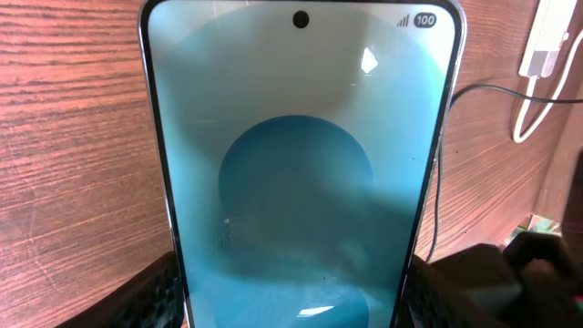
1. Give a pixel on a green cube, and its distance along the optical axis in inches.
not in the image
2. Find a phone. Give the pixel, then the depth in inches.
(x=301, y=164), 3 inches
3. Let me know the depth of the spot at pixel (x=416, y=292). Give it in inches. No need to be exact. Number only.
3
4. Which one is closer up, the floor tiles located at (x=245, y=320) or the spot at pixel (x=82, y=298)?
floor tiles not visible
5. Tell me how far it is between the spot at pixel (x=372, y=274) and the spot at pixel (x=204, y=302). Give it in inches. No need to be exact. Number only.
2
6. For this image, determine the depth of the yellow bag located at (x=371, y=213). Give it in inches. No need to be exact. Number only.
no yellow bag visible
